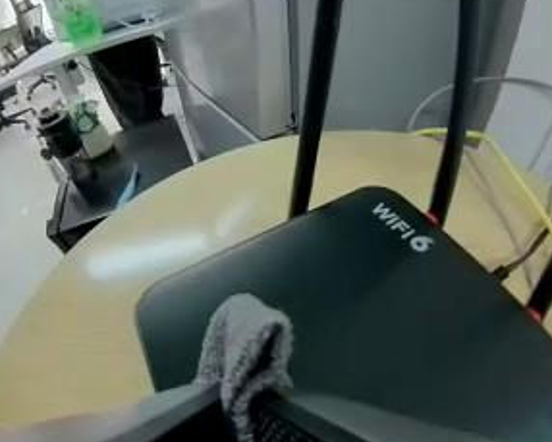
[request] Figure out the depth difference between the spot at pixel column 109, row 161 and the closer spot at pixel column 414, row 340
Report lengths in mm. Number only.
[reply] 618
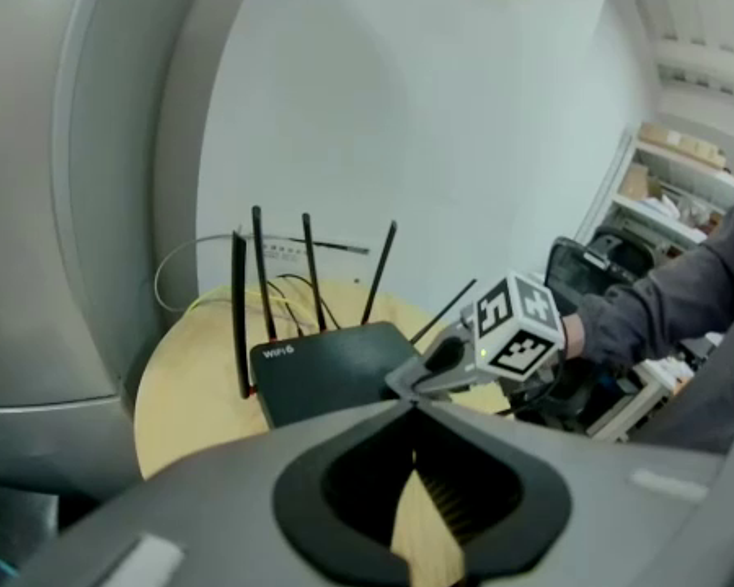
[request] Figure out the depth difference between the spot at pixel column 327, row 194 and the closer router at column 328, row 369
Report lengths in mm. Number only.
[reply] 199
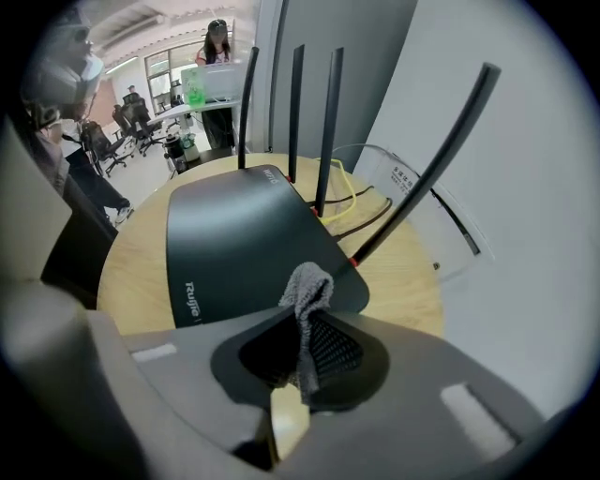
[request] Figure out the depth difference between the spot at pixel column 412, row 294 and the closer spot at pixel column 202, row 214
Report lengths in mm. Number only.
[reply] 30
